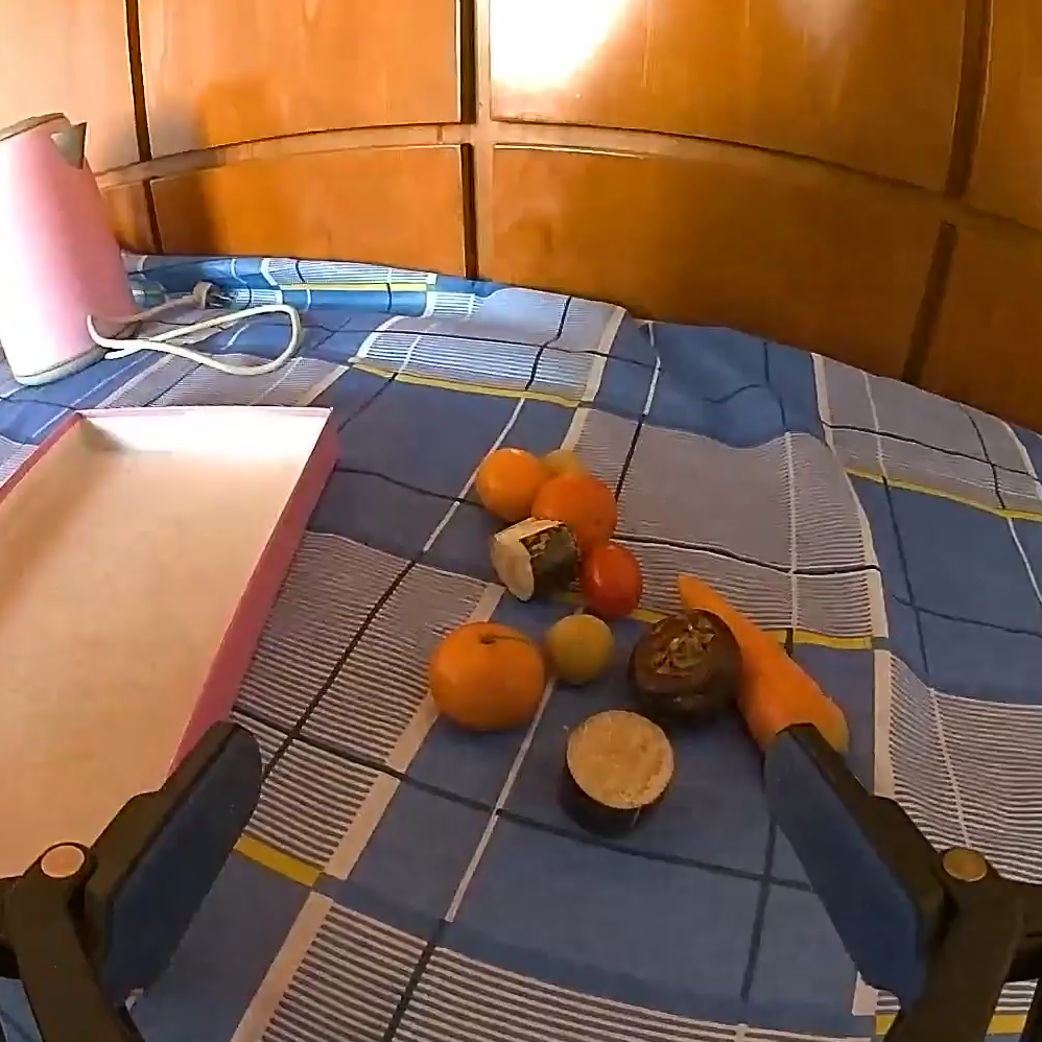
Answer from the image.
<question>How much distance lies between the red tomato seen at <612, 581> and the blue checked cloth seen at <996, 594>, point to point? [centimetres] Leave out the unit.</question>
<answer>22.4</answer>
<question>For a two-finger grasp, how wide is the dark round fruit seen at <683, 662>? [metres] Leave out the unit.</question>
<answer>0.041</answer>
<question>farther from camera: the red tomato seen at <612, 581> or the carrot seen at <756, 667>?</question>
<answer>red tomato</answer>
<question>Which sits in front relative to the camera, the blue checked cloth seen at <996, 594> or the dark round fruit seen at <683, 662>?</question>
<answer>dark round fruit</answer>
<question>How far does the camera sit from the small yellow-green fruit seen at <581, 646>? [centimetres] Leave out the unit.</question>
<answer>23.8</answer>
